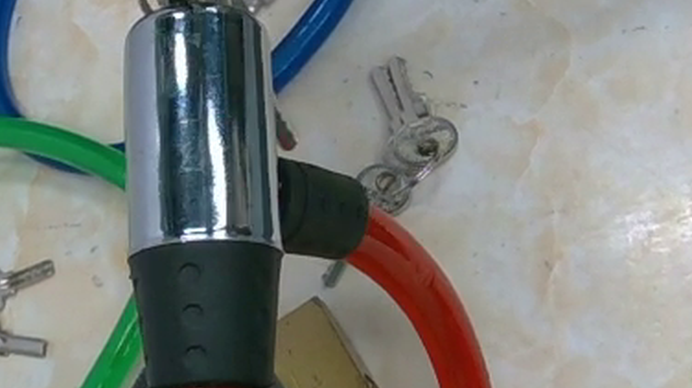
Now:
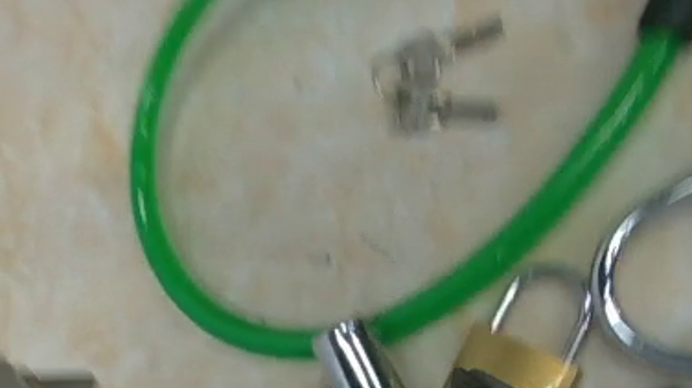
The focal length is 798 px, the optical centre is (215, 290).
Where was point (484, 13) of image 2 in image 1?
[40, 252]
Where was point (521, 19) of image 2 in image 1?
[67, 260]
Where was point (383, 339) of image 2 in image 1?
out of view
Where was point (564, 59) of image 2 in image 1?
[97, 299]
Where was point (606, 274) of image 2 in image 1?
out of view
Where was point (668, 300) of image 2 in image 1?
out of view
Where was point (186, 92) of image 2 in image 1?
out of view
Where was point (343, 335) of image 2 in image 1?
out of view
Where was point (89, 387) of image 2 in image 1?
out of view
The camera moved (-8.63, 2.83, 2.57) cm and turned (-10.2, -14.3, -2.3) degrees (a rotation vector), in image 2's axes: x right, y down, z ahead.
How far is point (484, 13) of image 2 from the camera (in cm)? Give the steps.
In image 1: (40, 252)
Lens distortion: small
Corrected for the turn = (40, 252) rotated by (10.2, 14.3, 2.3) degrees = (245, 106)
Parallax in x = 245 - 484 = -239 px
Pixels from centre = 245 - 215 = 30 px
Depth = (focal length · move right - pixels from centre · move ahead) / parallax = (798 · (-8.63) - 30 · 2.57) / (-239) = (-6886.74 - 77.1) / (-239) = -6963.84 / (-239) = 29.1 cm
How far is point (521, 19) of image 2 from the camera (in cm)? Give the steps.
In image 1: (67, 260)
Lens distortion: small
Corrected for the turn = (67, 260) rotated by (10.2, 14.3, 2.3) degrees = (272, 114)
Parallax in x = 272 - 521 = -249 px
Pixels from centre = 272 - 215 = 57 px
Depth = (focal length · move right - pixels from centre · move ahead) / parallax = (798 · (-8.63) - 57 · 2.57) / (-249) = (-6886.74 - 146.49) / (-249) = -7033.23 / (-249) = 28.2 cm
